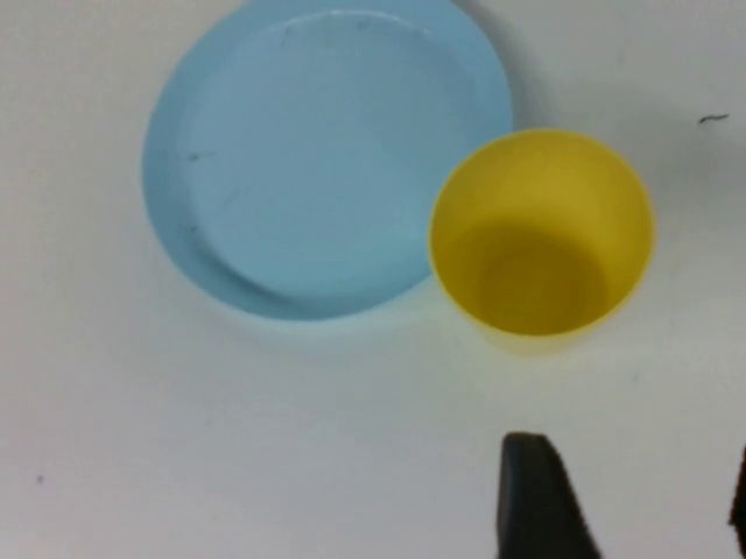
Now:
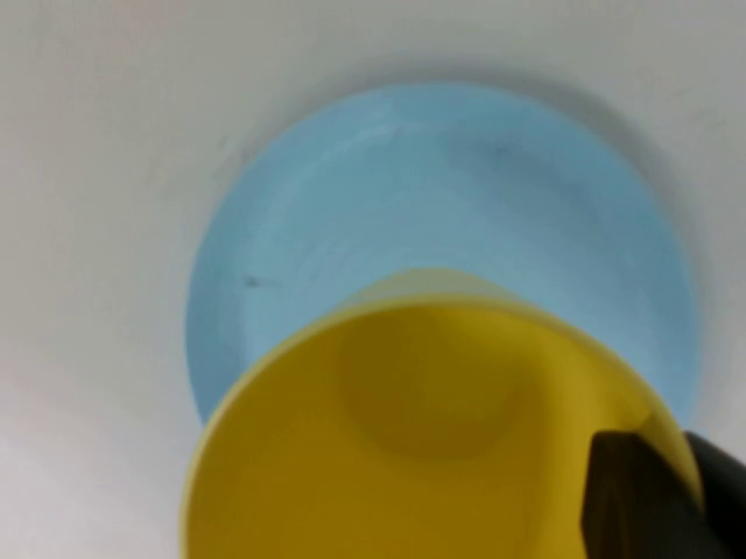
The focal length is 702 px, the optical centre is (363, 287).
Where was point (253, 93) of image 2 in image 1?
[170, 58]
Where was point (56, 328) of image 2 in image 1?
[38, 252]
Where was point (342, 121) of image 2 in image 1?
[232, 53]
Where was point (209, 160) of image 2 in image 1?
[143, 107]
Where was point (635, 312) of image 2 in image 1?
[467, 121]
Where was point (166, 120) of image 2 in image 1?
[110, 91]
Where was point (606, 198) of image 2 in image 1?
[429, 53]
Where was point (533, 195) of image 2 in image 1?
[376, 65]
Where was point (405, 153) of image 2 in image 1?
[280, 62]
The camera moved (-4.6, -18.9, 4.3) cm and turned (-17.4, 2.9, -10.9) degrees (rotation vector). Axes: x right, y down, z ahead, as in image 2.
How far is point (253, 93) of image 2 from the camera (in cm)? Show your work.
In image 1: (170, 58)
Lens distortion: small
With the camera's turn undone = (170, 58) rotated by (17.4, -2.9, 10.9) degrees = (172, -264)
Disparity in y = -264 − 93 = -357 px
Pixels from centre = -264 − 287 = -551 px
Depth = (focal length × move down − pixels from centre × move ahead) / disparity = (702 × (-18.9) − (-551) × 4.3) / (-357) = (-13267.8 − (-2369.3)) / (-357) = -10898.5 / (-357) = 30.5 cm
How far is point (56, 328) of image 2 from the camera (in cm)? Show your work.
In image 1: (38, 252)
Lens distortion: small
With the camera's turn undone = (38, 252) rotated by (17.4, -2.9, 10.9) degrees = (1, -48)
Disparity in y = -48 − 328 = -376 px
Pixels from centre = -48 − 287 = -335 px
Depth = (focal length × move down − pixels from centre × move ahead) / disparity = (702 × (-18.9) − (-335) × 4.3) / (-376) = (-13267.8 − (-1440.5)) / (-376) = -11827.3 / (-376) = 31.5 cm
